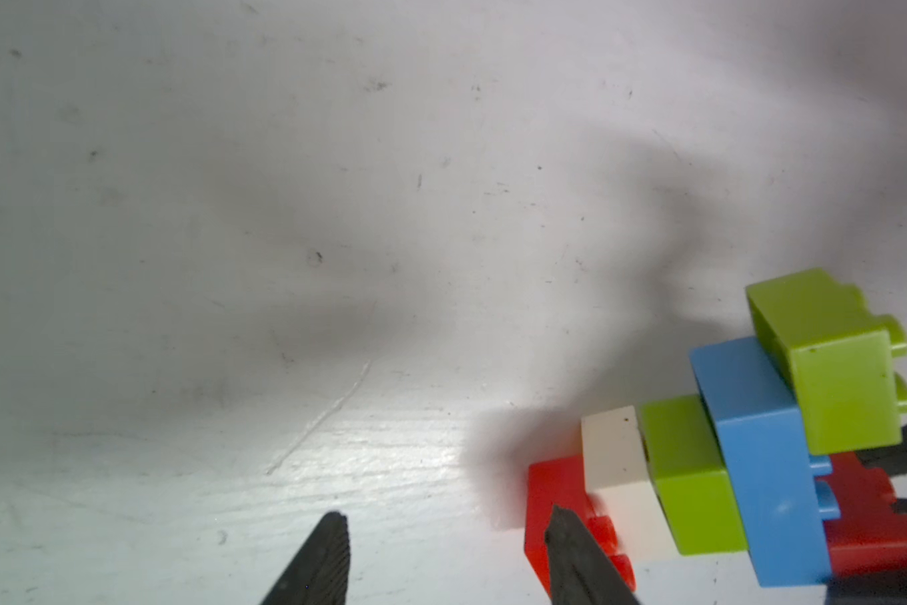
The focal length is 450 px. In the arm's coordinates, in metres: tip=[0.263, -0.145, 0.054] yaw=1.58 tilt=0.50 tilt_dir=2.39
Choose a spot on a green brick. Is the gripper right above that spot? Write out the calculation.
Green brick: pixel (683, 457)
Where the gripper would land: (401, 439)
Error right in the image ≈ 0.070 m
Error up in the image ≈ 0.000 m
Image right, in the arm's axes = (cos(yaw), sin(yaw)) = (cos(1.58), sin(1.58)) = (-0.009, 1.000)
Image up, in the arm's axes = (-sin(yaw), cos(yaw)) = (-1.000, -0.009)
Move = error right × image right + error up × image up = 0.070 × (-0.009, 1.000) + 0.000 × (-1.000, -0.009) = (-0.001, 0.070) m
Goal = tip + move = (0.263, -0.145) + (-0.001, 0.070) = (0.262, -0.075) m
Distance to move = √((-0.001)² + 0.070²) = 0.070 m
Lined up (within 0.02 m)? 0.070 ≥ 0.02, so no
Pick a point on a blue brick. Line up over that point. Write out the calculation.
Blue brick: pixel (750, 401)
Where the gripper would land: (401, 439)
Error right in the image ≈ 0.079 m
Error up in the image ≈ 0.018 m
Image right, in the arm's axes = (cos(yaw), sin(yaw)) = (cos(1.58), sin(1.58)) = (-0.009, 1.000)
Image up, in the arm's axes = (-sin(yaw), cos(yaw)) = (-1.000, -0.009)
Move = error right × image right + error up × image up = 0.079 × (-0.009, 1.000) + 0.018 × (-1.000, -0.009) = (-0.019, 0.079) m
Goal = tip + move = (0.263, -0.145) + (-0.019, 0.079) = (0.244, -0.066) m
Distance to move = √((-0.019)² + 0.079²) = 0.081 m
Already lined up (within 0.02 m)? 0.081 ≥ 0.02, so no
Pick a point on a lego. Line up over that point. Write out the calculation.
Lego: pixel (830, 345)
Where the gripper would land: (401, 439)
Error right in the image ≈ 0.087 m
Error up in the image ≈ 0.034 m
Image right, in the arm's axes = (cos(yaw), sin(yaw)) = (cos(1.58), sin(1.58)) = (-0.009, 1.000)
Image up, in the arm's axes = (-sin(yaw), cos(yaw)) = (-1.000, -0.009)
Move = error right × image right + error up × image up = 0.087 × (-0.009, 1.000) + 0.034 × (-1.000, -0.009) = (-0.035, 0.087) m
Goal = tip + move = (0.263, -0.145) + (-0.035, 0.087) = (0.228, -0.058) m
Distance to move = √((-0.035)² + 0.087²) = 0.094 m
Already lined up (within 0.02 m)? 0.094 ≥ 0.02, so no
